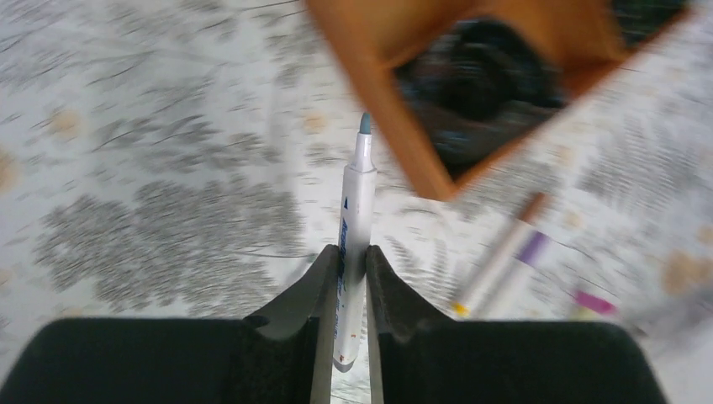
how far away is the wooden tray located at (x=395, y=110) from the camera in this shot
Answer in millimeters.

211mm

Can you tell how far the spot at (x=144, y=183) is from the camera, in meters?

0.220m

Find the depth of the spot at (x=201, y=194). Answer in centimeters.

23.0cm

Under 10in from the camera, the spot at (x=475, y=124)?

yes

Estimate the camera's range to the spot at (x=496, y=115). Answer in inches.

7.9in

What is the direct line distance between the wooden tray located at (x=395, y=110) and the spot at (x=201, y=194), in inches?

5.2in

